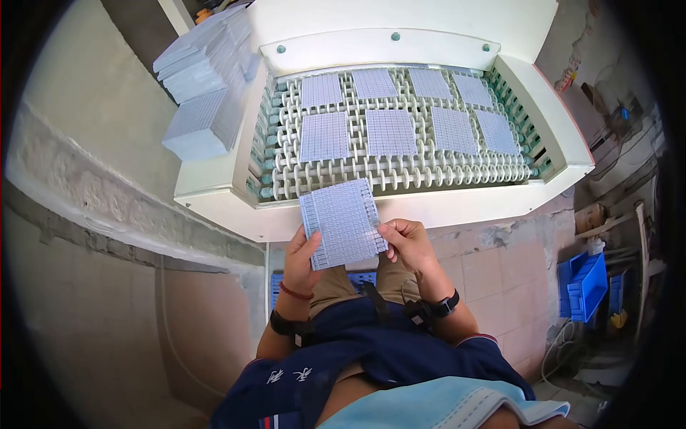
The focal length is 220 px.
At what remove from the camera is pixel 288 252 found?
1.141ft

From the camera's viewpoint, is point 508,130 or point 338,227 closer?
point 338,227

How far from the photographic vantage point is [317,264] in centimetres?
34.9

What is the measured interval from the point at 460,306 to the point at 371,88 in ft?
1.745

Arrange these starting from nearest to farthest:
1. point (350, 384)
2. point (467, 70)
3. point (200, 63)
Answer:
point (350, 384)
point (200, 63)
point (467, 70)

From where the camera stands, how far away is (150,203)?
0.472 metres

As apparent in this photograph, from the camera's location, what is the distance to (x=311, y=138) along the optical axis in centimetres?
45.8

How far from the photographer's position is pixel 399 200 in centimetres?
42.5

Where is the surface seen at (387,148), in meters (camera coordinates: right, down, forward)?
(0.102, -0.119, 0.428)

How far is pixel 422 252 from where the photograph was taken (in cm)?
31.9

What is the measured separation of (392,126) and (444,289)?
342 millimetres

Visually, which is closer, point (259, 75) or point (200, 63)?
point (200, 63)

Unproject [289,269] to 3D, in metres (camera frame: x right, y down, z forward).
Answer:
(-0.077, 0.102, 0.343)

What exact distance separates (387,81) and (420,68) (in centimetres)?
14.3

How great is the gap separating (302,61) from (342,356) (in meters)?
0.657

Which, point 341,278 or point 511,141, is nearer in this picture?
point 511,141

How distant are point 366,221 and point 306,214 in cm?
10.4

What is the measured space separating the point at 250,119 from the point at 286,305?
0.375 metres

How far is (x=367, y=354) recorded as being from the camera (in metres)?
0.231

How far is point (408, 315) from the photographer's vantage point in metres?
0.343

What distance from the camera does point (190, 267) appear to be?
1.180 m

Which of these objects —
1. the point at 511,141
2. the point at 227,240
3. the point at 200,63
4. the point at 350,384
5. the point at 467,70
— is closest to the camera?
the point at 350,384

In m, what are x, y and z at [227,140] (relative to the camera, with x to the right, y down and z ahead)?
(-0.195, -0.117, 0.343)
